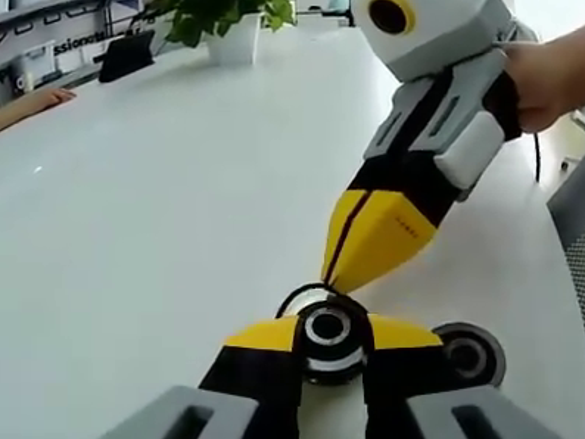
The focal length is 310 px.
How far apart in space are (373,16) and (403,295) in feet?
0.502

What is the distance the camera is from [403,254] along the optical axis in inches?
4.76

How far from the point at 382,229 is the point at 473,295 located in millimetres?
83

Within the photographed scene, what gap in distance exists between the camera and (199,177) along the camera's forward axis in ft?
0.898

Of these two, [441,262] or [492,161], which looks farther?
[492,161]

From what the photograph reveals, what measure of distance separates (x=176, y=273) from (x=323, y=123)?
249 mm

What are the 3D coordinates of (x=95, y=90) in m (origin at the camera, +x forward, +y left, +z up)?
(0.690, 0.568, 0.324)

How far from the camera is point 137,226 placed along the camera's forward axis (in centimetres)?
22.3

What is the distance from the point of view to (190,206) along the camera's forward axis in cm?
23.9

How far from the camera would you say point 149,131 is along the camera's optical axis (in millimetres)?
379

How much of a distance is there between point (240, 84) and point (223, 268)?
44.5cm

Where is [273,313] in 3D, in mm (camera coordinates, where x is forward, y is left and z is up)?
(158, 11, -49)

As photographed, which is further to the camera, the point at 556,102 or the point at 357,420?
the point at 556,102

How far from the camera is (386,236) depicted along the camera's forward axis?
11.8 cm

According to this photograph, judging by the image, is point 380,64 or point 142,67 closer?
point 380,64

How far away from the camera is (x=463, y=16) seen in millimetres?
105

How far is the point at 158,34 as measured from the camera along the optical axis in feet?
3.247

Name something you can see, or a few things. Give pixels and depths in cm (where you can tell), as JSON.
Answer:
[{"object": "small metal wheel", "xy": [329, 345], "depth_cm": 12.2}, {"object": "potted plant", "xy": [221, 0], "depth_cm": 57.6}, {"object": "thin black rubber ring", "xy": [302, 298]}]
